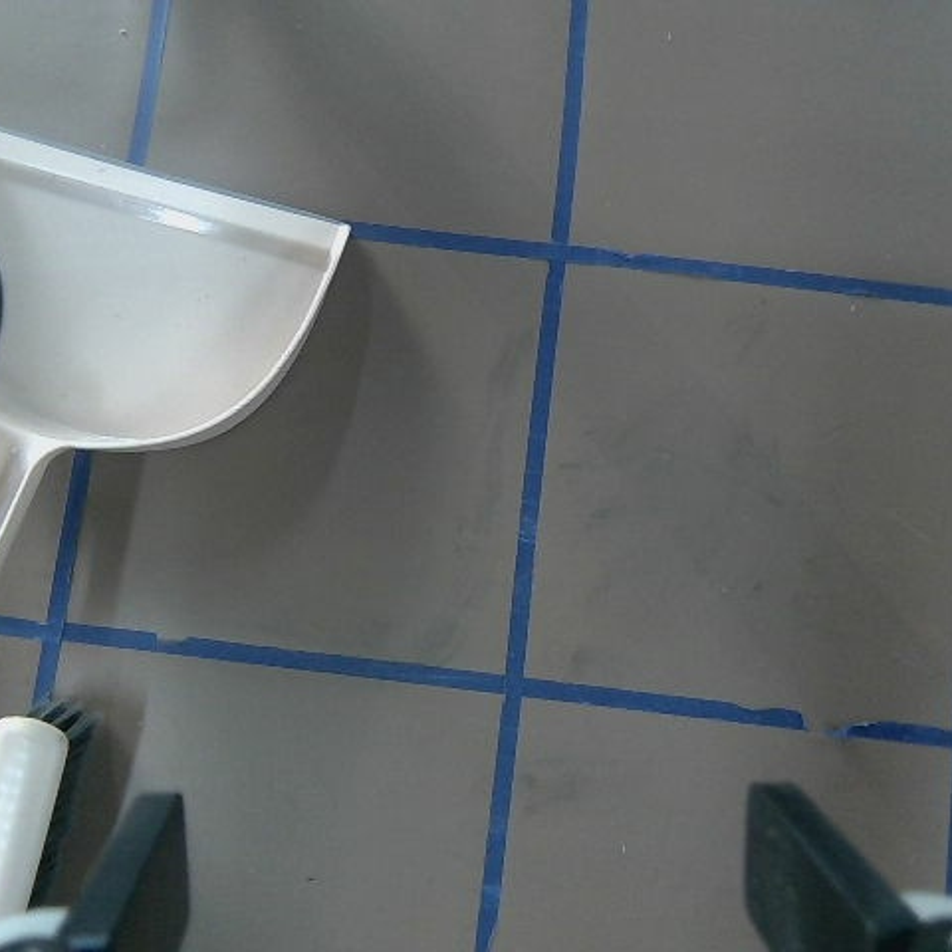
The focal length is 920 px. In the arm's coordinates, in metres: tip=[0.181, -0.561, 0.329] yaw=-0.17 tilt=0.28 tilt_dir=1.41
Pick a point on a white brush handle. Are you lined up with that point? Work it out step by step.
White brush handle: at (24, 754)
Spot straight below the gripper: (421, 700)
Gap right in the picture ≈ -0.186 m
Gap up in the picture ≈ -0.018 m
Picture right, in the arm's axes = (cos(yaw), sin(yaw)) = (cos(-0.17), sin(-0.17)) = (0.986, -0.169)
Picture up, in the arm's axes = (-sin(yaw), cos(yaw)) = (0.169, 0.986)
Move = gap right × picture right + gap up × picture up = -0.186 × (0.986, -0.169) + (-0.018) × (0.169, 0.986) = (-0.186, 0.014) m
New position = tip + move = (0.181, -0.561) + (-0.186, 0.014) = (-0.005, -0.547) m
Length of the move = √((-0.186)² + 0.014²) = 0.187 m
Lined up (within 0.02 m)? 0.187 ≥ 0.02, so no
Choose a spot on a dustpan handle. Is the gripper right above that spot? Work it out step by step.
Dustpan handle: at (12, 461)
Spot straight below the gripper: (421, 700)
Gap right in the picture ≈ -0.203 m
Gap up in the picture ≈ 0.122 m
Picture right, in the arm's axes = (cos(yaw), sin(yaw)) = (cos(-0.17), sin(-0.17)) = (0.986, -0.169)
Picture up, in the arm's axes = (-sin(yaw), cos(yaw)) = (0.169, 0.986)
Move = gap right × picture right + gap up × picture up = -0.203 × (0.986, -0.169) + 0.122 × (0.169, 0.986) = (-0.180, 0.155) m
New position = tip + move = (0.181, -0.561) + (-0.180, 0.155) = (0.001, -0.406) m
Length of the move = √((-0.180)² + 0.155²) = 0.238 m
Lined up (within 0.02 m)? 0.238 ≥ 0.02, so no
